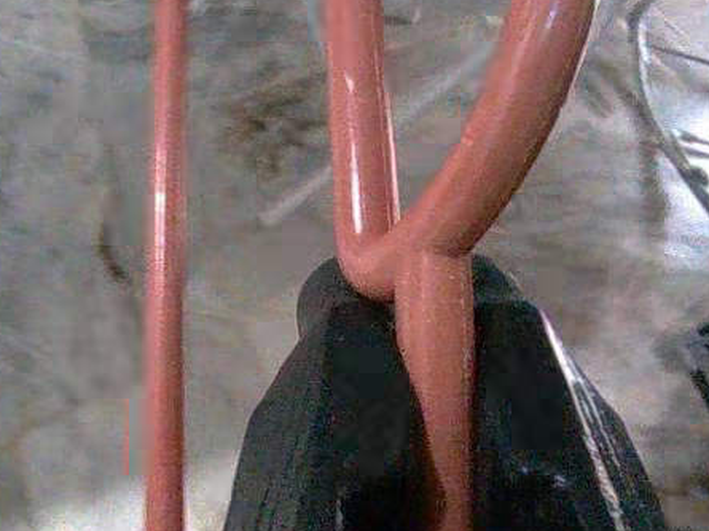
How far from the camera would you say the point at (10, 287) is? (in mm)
726 millimetres
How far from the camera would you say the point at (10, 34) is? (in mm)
880 millimetres
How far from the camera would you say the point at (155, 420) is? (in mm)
117 millimetres
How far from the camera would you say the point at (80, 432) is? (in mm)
679 millimetres
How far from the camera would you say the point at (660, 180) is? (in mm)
1245 millimetres
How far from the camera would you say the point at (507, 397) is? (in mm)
62 millimetres
